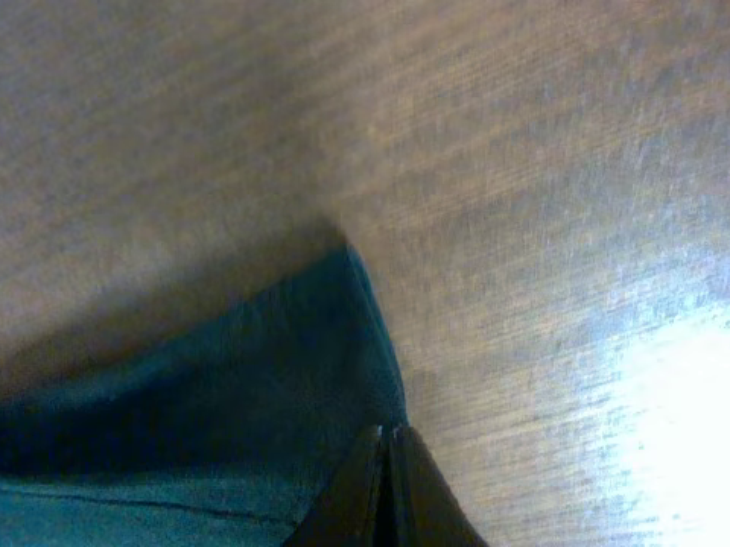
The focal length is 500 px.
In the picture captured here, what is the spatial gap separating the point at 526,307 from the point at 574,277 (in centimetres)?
1.5

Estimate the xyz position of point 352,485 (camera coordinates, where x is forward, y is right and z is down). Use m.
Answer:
(0.068, -0.002, 0.029)

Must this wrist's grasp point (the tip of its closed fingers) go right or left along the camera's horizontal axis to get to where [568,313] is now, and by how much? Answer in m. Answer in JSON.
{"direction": "right", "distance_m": 0.053}

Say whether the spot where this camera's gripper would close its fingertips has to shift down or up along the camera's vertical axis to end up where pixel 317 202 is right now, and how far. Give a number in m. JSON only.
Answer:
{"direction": "up", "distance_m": 0.055}

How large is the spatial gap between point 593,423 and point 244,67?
0.467 ft

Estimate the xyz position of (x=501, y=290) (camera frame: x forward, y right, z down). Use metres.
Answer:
(0.137, 0.038, 0.005)

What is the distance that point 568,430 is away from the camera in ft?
0.467

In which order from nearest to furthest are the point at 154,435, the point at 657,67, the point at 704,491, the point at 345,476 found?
the point at 345,476
the point at 657,67
the point at 704,491
the point at 154,435

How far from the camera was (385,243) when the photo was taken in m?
0.141

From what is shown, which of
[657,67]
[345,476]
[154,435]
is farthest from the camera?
[154,435]

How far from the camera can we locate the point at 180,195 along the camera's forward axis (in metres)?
0.151

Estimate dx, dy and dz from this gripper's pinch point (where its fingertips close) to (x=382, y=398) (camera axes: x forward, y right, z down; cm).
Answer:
(5.6, 0.2, 0.4)

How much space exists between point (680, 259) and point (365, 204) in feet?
0.280

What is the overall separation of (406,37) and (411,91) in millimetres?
14

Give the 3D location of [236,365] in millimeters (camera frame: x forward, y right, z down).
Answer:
(160, -41, 30)

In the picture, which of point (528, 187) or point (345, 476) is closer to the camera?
point (345, 476)

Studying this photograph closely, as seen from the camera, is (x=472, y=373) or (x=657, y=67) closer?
(x=657, y=67)

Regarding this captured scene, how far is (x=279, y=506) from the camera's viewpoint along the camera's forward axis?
0.169 m

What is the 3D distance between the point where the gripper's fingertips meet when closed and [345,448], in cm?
6.9

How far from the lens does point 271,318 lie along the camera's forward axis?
153mm

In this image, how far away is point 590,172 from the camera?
126 millimetres

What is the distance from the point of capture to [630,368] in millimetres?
135

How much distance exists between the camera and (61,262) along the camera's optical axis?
0.164 m

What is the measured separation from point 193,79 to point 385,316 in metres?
0.088

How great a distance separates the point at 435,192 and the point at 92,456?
0.154 meters

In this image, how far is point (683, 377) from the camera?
0.434 ft

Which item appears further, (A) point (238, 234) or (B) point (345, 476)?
(A) point (238, 234)
